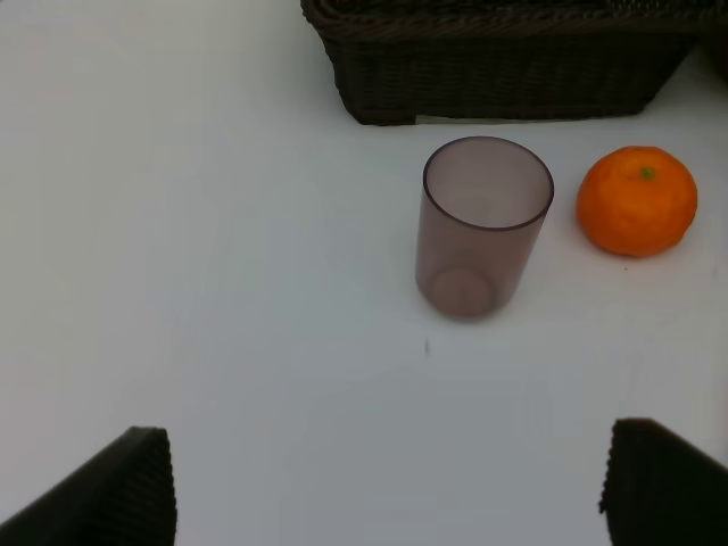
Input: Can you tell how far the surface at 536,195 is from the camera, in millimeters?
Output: 373 mm
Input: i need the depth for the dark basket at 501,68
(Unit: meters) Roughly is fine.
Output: 0.48 m
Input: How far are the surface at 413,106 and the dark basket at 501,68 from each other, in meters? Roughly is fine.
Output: 0.07 m
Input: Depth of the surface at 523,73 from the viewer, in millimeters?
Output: 485 mm
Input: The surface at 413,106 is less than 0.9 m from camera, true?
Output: Yes
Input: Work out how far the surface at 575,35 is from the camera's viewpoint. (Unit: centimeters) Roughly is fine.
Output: 46 cm
